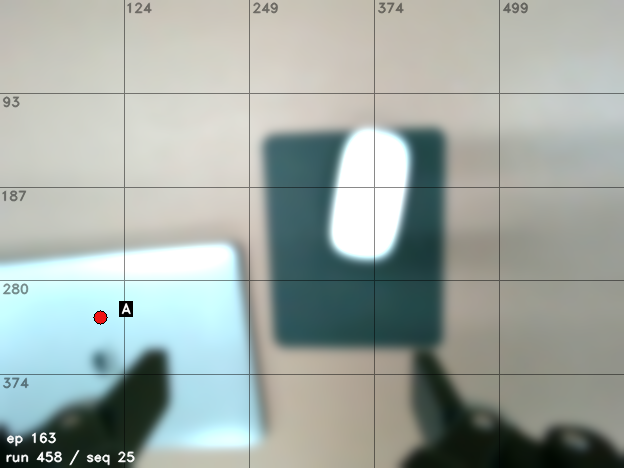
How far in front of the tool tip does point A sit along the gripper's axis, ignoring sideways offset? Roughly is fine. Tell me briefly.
Point A: 0.24 meters.
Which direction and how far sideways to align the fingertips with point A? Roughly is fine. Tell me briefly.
Something like 0.21 meters left.
